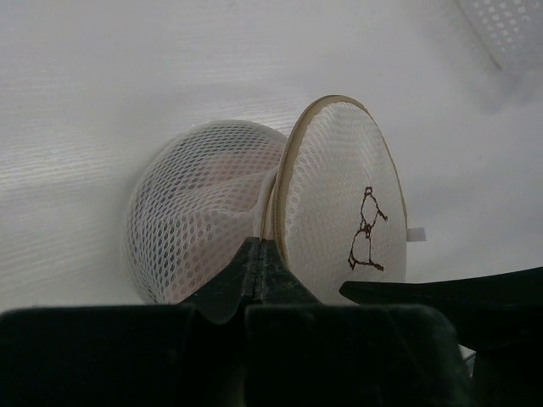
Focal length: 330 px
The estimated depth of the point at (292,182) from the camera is 16.6 centimetres.
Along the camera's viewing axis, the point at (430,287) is 15.1 centimetres out.
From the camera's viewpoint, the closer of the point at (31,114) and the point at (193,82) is the point at (31,114).
